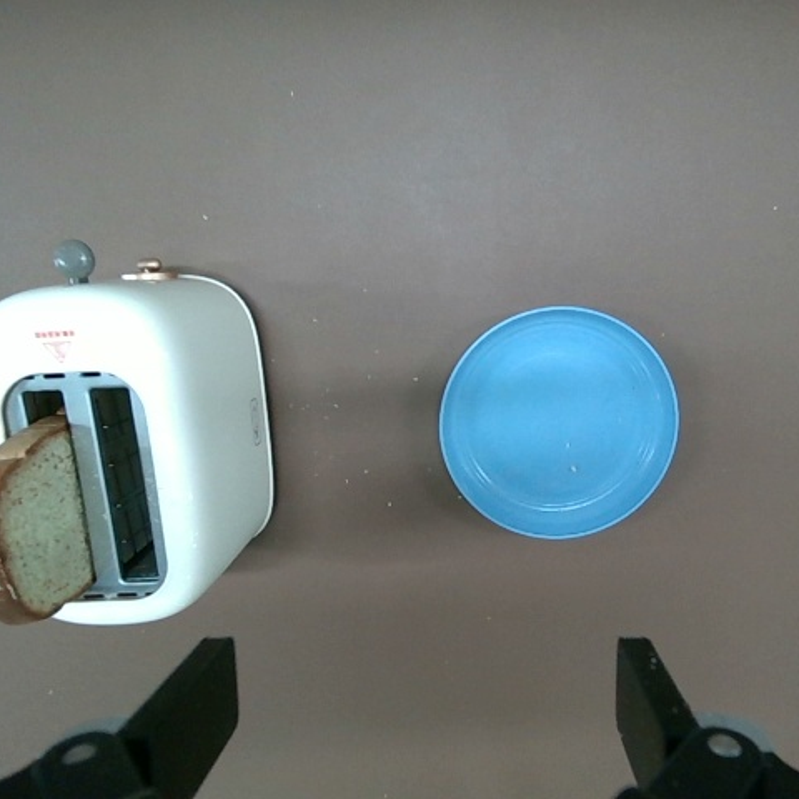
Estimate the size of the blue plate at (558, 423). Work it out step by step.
Real span ≈ 19.8 cm
Opposite edges: (440, 423), (678, 423)
Apparent span = 678 - 440 = 238 px
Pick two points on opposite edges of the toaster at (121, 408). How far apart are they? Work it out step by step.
Real span ≈ 22.0 cm
Opposite edges: (105, 282), (149, 620)
Apparent span = sqrt((149 - 105)^2 + (620 - 282)^2) = 341 px
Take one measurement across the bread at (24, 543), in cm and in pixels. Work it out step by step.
Real span ≈ 10.5 cm
Opposite edges: (7, 439), (38, 619)
Apparent span = sqrt((38 - 7)^2 + (619 - 439)^2) = 183 px
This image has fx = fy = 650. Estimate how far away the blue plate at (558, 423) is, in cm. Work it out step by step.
Distance = focal length * real span / apparent span = 650 * 19.8 / 238 = 54.1 cm
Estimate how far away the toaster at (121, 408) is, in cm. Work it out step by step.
Distance = focal length * real span / apparent span = 650 * 22.0 / 341 = 41.9 cm
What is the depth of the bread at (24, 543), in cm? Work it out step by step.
Distance = focal length * real span / apparent span = 650 * 10.5 / 183 = 37.3 cm
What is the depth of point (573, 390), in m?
0.544
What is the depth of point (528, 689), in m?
0.616
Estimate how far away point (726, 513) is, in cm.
57.8
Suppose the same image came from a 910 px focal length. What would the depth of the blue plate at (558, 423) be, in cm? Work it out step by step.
Distance = focal length * real span / apparent span = 910 * 19.8 / 238 = 75.7 cm
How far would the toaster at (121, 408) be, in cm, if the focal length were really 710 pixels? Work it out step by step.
Distance = focal length * real span / apparent span = 710 * 22.0 / 341 = 45.8 cm
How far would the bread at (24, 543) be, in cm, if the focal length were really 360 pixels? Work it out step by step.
Distance = focal length * real span / apparent span = 360 * 10.5 / 183 = 20.7 cm
